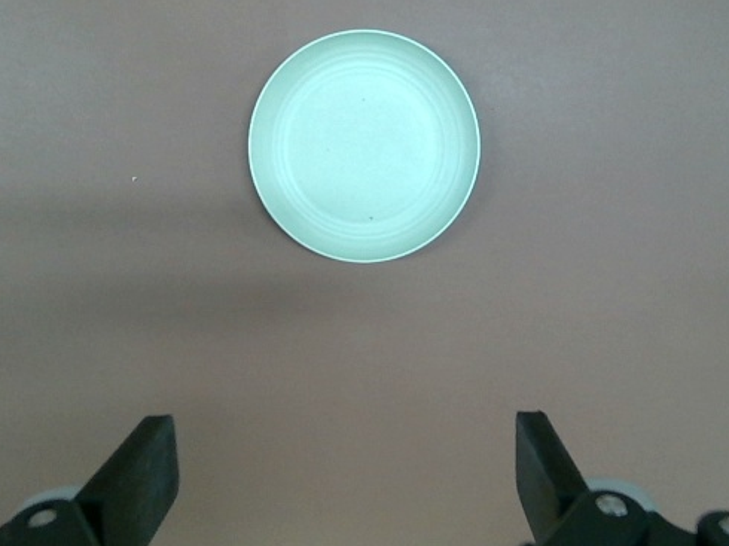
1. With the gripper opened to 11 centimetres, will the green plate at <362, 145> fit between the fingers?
No
